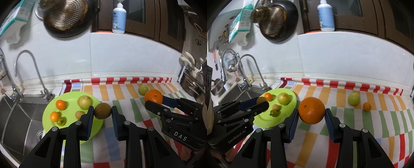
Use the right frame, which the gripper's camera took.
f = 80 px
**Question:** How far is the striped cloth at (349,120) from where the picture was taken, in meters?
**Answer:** Roughly 0.222 m

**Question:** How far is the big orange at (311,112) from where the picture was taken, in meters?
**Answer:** Roughly 0.102 m

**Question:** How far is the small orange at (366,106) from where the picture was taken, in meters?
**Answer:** Roughly 0.224 m

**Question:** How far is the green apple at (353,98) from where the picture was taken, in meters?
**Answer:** Roughly 0.252 m

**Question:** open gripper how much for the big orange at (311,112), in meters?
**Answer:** Roughly 0.038 m

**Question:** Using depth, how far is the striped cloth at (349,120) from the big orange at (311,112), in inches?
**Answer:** Roughly 7.3 in

